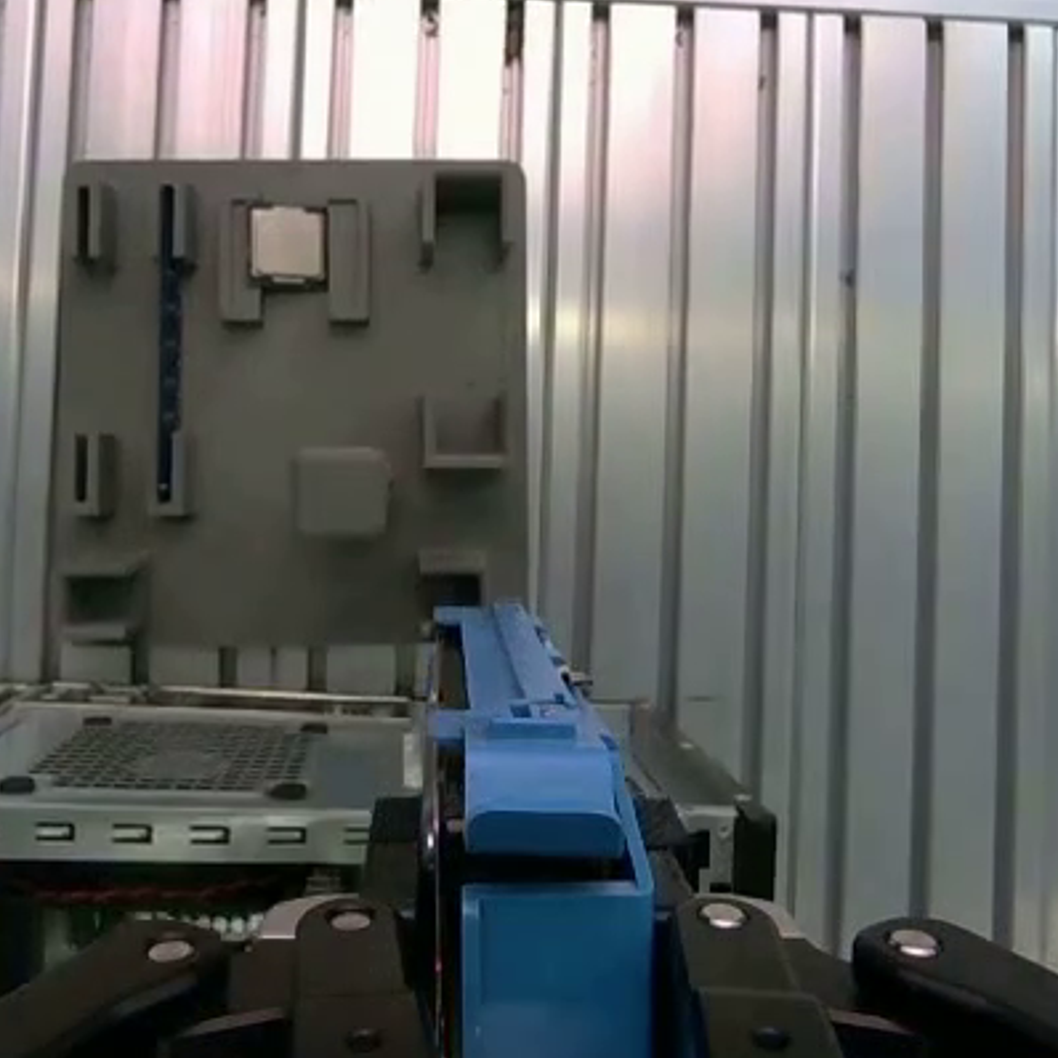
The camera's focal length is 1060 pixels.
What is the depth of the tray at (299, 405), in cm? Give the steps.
Real size ≈ 23.5 cm
Edge pixels: (288, 163), (288, 687)
Size in the image = 687 − 163 = 524 px
Distance from the camera = focal length × real size ÷ size in the image = 1060 × 23.5 ÷ 524 = 47.5 cm
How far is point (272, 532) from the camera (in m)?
0.47
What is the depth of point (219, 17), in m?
0.49
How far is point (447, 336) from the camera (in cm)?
47.5
